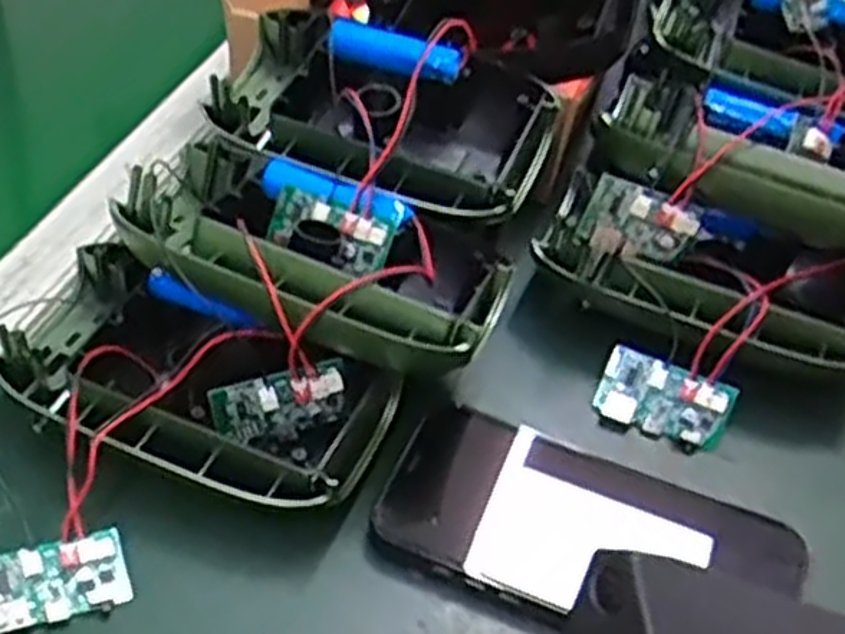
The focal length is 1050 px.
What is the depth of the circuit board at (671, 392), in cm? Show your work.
Edges: (599, 378), (726, 426)
Actual size ≈ 6.0 cm
Size in pixels = √((726 - 599)² + (426 - 378)²) = 136 px
Depth = focal length × actual size / size in pixels = 1050 × 6.0 / 136 = 46.3 cm
